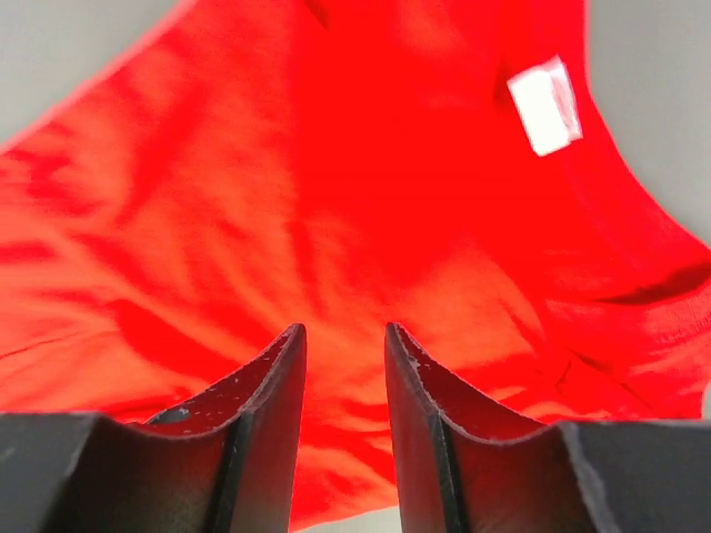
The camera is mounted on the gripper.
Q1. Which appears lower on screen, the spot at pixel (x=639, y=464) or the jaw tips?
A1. the spot at pixel (x=639, y=464)

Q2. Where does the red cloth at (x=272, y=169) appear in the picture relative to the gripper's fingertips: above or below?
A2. above

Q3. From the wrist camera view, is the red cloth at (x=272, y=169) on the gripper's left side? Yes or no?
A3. yes

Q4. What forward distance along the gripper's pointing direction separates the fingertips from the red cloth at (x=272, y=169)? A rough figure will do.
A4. approximately 7cm

